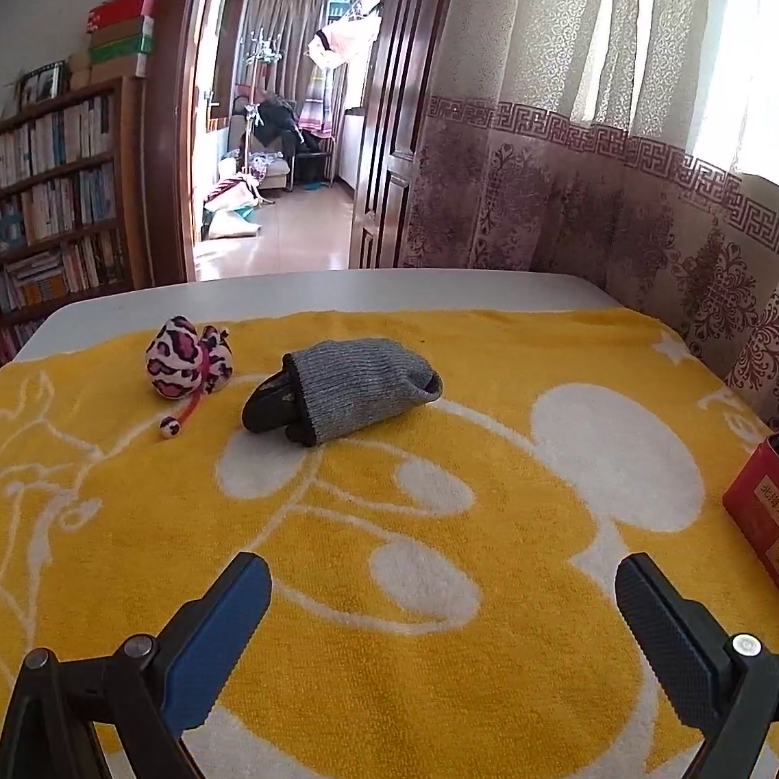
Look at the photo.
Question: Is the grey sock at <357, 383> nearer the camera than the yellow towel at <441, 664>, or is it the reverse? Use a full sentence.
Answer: Of the grey sock at <357, 383> and the yellow towel at <441, 664>, the lower depth value goes to the yellow towel.

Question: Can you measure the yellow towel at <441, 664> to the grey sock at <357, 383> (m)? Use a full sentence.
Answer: Measured point to point, the yellow towel at <441, 664> and the grey sock at <357, 383> are 0.158m apart.

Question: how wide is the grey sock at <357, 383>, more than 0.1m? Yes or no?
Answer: no

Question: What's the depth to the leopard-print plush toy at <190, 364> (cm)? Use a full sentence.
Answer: The leopard-print plush toy at <190, 364> appears at a camera distance of 24.2cm.

